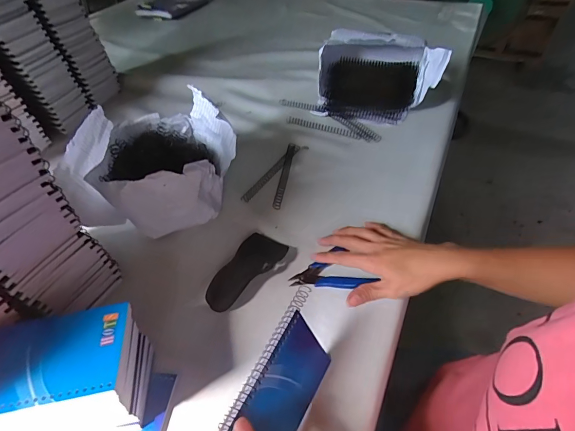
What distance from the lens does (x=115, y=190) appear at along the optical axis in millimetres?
453

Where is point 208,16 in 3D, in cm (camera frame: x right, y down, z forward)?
(-28.3, -71.3, 124.2)

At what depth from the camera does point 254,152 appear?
2.021 feet

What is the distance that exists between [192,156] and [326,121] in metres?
0.265

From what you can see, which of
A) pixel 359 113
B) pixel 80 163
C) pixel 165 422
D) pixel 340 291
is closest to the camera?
pixel 165 422

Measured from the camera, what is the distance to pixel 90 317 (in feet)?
1.060

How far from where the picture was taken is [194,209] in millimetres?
481

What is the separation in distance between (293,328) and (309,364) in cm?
4.5

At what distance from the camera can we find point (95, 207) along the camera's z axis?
1.561ft

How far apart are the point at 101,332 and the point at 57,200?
13.9 centimetres

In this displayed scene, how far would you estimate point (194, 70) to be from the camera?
84.6cm

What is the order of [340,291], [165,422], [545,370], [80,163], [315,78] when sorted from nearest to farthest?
1. [545,370]
2. [165,422]
3. [340,291]
4. [80,163]
5. [315,78]

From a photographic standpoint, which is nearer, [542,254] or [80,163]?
[542,254]

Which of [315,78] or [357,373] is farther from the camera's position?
[315,78]

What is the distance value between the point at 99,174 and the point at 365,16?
35.86 inches

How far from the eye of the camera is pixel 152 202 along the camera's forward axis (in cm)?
45.5

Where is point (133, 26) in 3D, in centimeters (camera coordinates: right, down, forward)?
(-46.7, -57.4, 105.1)

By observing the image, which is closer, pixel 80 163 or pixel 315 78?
pixel 80 163

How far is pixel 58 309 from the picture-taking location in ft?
1.271

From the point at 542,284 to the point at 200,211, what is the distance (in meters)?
0.418

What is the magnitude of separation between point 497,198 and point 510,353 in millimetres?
1768

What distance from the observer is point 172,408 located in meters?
0.348

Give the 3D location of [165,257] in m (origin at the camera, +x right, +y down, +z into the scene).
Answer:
(-0.175, 0.060, 0.496)
